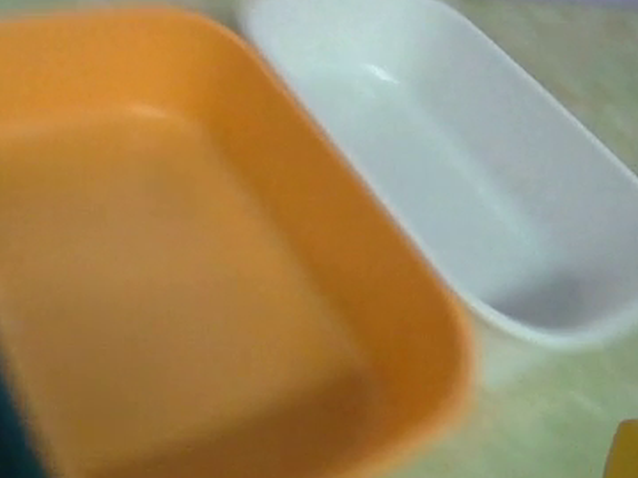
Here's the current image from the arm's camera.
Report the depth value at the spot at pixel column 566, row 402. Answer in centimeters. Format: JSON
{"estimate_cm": 35.5}

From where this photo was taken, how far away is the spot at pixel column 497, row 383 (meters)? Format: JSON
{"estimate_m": 0.337}

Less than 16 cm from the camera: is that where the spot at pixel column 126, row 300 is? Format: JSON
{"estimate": false}

